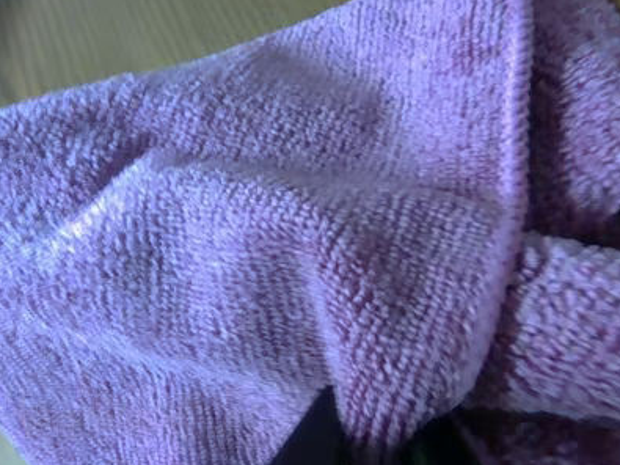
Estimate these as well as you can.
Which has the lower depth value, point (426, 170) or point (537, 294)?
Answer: Point (537, 294)
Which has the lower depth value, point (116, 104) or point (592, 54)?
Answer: Point (592, 54)
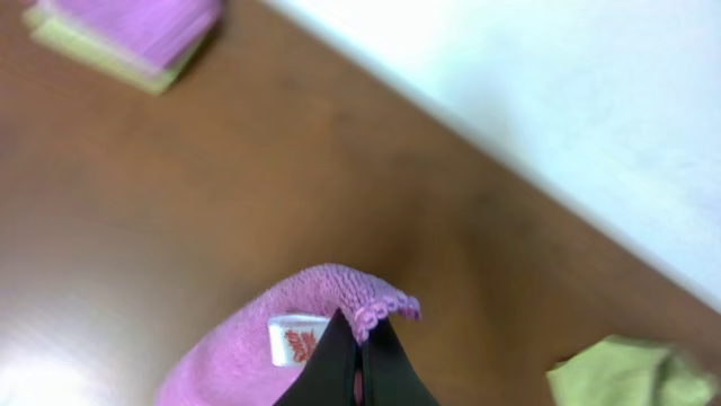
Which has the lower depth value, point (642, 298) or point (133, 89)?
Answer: Point (133, 89)
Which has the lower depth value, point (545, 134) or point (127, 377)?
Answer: Point (127, 377)
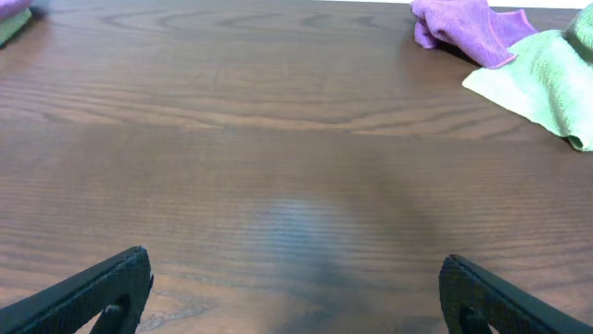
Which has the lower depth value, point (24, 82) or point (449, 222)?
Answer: Point (449, 222)
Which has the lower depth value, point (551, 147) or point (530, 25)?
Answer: Point (551, 147)
